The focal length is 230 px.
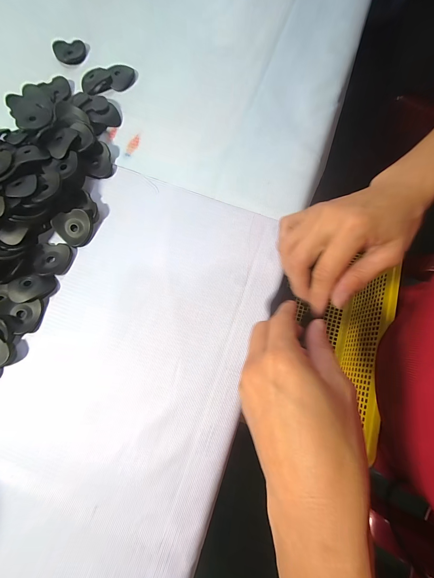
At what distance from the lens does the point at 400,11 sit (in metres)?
0.492

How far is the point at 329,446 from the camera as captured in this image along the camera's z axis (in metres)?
0.110

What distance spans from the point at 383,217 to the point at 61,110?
315 millimetres

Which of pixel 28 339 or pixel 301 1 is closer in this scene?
pixel 28 339

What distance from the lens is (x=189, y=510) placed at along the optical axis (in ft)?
0.597

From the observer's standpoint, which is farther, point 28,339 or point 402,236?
point 28,339

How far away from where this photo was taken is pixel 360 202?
17.2 centimetres

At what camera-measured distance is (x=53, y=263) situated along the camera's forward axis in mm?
218

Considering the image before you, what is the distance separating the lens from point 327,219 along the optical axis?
0.593 feet

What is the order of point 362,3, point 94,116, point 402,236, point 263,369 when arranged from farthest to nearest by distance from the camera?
1. point 362,3
2. point 94,116
3. point 402,236
4. point 263,369

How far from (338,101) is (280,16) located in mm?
143

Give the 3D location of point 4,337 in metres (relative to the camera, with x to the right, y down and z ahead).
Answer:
(-0.185, 0.042, 0.200)

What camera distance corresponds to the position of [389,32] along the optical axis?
1.682 ft

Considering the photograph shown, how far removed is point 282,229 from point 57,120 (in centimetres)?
25.2

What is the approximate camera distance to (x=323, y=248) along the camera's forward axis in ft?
0.607

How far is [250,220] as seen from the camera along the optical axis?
232 mm

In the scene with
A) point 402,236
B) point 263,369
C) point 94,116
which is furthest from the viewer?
point 94,116

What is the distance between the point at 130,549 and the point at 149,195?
30.5 centimetres

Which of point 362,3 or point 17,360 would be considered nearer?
point 17,360

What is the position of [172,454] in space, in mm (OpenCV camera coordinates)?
(-37, 136, 188)

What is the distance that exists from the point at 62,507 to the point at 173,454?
9.4cm

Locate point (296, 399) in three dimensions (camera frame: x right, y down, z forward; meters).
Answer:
(0.041, 0.057, 0.119)

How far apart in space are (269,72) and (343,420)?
0.359 m
